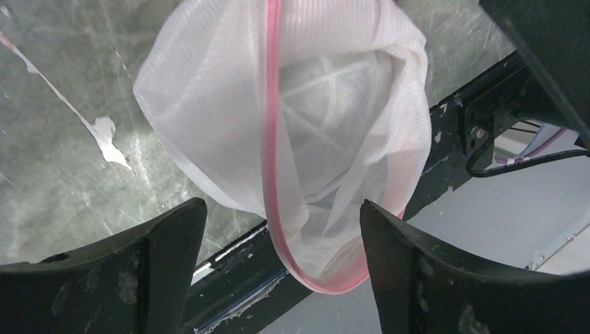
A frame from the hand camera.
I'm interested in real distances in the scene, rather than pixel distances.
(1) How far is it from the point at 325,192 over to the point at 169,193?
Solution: Best guess: 12.0 centimeters.
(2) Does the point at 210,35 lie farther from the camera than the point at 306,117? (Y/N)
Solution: N
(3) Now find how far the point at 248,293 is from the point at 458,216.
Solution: About 28.6 centimeters, straight-line.
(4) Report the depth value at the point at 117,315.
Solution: 7.5 centimeters from the camera.
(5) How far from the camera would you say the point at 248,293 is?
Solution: It's about 28.3 centimeters away.
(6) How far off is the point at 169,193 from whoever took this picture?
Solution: About 20.8 centimeters.
